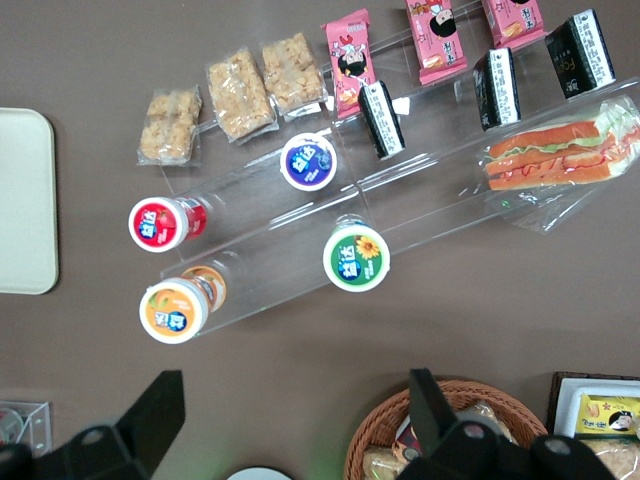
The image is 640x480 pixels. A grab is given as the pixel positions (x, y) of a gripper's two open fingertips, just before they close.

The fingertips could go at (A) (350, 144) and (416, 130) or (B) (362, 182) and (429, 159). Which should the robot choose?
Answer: A

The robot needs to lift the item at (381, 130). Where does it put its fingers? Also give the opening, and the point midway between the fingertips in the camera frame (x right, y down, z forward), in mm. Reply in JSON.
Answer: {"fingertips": [[356, 132], [402, 116]], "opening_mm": 52, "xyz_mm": [60, -126, 418]}

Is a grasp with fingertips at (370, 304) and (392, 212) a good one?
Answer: Yes

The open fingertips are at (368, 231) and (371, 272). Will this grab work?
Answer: No

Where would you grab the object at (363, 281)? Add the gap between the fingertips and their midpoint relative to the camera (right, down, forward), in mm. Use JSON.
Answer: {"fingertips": [[314, 263], [395, 241]], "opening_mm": 76, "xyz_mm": [27, 11, 347]}

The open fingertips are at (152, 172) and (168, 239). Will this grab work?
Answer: No

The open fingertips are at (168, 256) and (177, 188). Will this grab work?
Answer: Yes

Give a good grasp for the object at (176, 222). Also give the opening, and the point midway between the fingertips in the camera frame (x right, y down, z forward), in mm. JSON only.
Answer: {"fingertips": [[161, 187], [176, 256]], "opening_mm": 75, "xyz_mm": [-167, -20, 412]}

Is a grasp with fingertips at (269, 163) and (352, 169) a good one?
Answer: Yes

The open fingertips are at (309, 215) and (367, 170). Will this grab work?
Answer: No

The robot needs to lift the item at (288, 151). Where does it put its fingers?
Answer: [[285, 190], [337, 138]]

